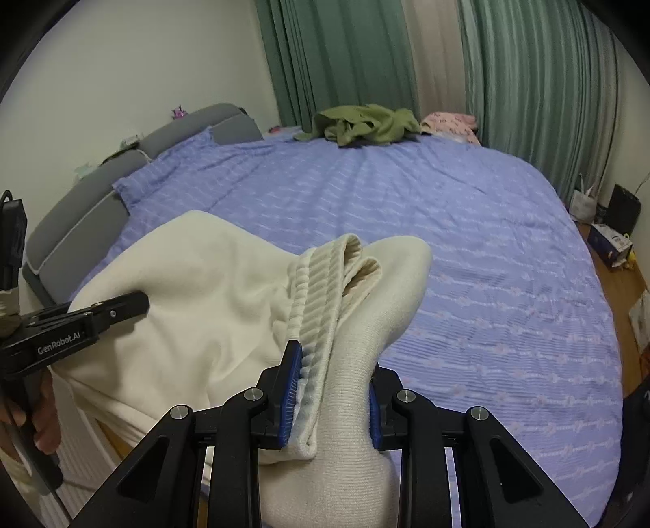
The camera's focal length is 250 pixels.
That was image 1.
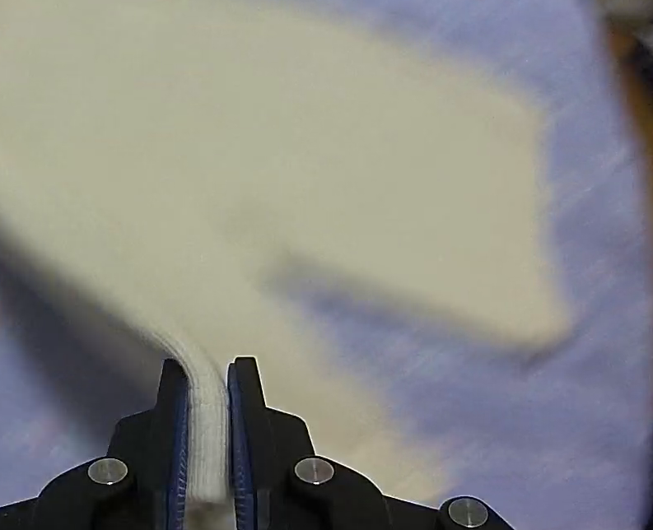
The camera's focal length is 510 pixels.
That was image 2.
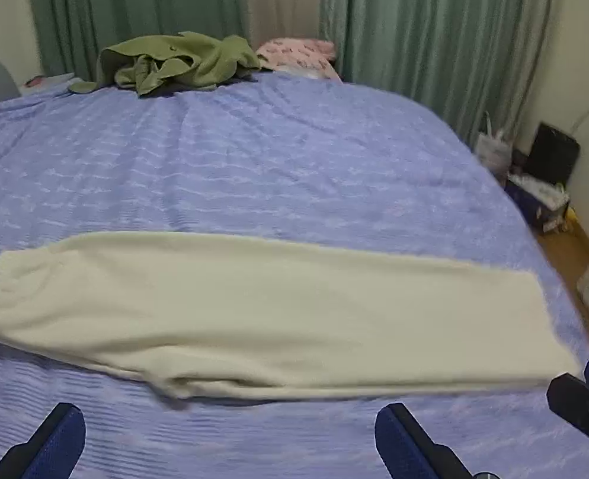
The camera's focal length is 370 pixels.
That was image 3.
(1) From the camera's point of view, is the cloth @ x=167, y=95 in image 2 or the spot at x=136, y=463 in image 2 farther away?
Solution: the cloth @ x=167, y=95 in image 2
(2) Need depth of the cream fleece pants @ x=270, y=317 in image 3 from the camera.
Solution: ~466 mm
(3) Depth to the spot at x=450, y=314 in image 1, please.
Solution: ~443 mm
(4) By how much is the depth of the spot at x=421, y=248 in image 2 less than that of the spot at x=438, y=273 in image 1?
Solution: 197 mm
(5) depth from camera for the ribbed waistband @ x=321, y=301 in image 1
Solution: ~132 mm
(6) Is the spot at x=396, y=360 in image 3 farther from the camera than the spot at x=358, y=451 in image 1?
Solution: yes
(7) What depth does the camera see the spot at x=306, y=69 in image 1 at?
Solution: ~1683 mm
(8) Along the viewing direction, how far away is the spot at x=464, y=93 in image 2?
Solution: ~398 mm
